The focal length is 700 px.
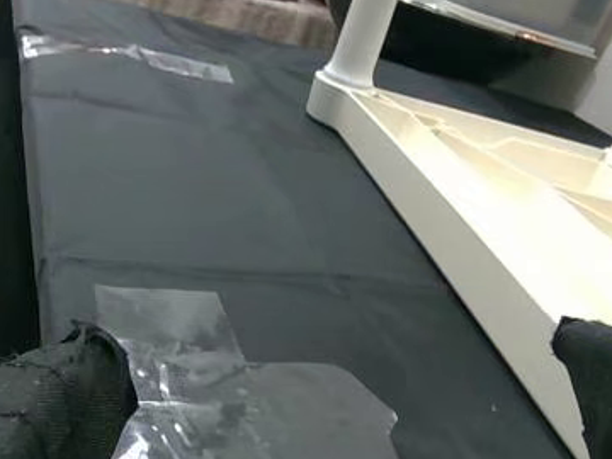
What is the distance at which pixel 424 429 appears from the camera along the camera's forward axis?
277 mm

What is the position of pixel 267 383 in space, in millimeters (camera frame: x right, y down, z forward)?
(-15, 61, 272)

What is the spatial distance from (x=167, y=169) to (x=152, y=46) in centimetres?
26.7

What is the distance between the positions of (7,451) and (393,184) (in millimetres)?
446

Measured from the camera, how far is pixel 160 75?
0.583 m

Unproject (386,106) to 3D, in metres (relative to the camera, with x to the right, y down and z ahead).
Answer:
(0.068, -0.104, 0.599)

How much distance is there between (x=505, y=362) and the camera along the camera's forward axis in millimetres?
347

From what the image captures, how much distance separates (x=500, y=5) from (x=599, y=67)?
0.217 m

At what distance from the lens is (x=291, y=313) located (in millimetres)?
324

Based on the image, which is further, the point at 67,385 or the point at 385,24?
the point at 385,24

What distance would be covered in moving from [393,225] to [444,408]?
18.9cm

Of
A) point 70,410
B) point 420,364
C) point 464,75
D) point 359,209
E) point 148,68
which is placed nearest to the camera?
point 70,410

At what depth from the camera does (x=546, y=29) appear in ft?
3.303

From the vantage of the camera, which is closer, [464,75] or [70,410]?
[70,410]

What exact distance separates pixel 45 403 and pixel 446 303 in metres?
0.330

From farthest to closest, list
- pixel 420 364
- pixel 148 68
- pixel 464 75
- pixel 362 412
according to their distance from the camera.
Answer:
pixel 464 75
pixel 148 68
pixel 420 364
pixel 362 412

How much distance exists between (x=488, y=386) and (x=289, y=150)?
10.33 inches

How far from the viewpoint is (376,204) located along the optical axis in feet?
1.596

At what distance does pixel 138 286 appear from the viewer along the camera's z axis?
306mm

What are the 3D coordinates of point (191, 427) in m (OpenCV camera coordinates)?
(-0.040, 0.069, 0.236)

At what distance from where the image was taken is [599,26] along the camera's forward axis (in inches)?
40.92

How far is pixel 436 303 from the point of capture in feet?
1.250
